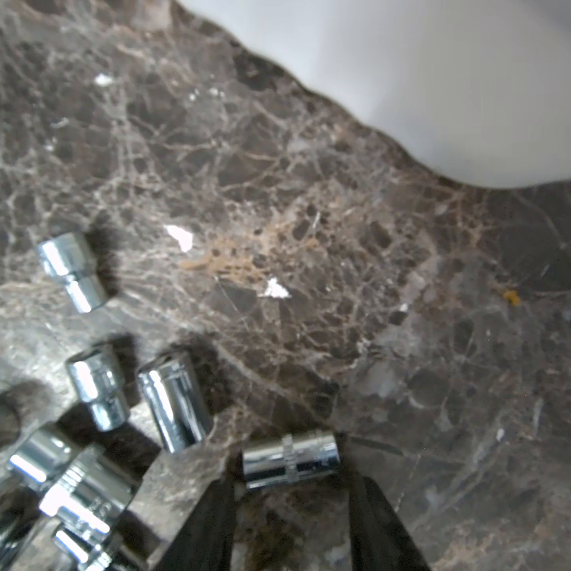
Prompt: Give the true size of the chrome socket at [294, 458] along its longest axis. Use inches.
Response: 1.1 in

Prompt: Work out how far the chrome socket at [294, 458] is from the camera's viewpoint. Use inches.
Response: 3.6 in

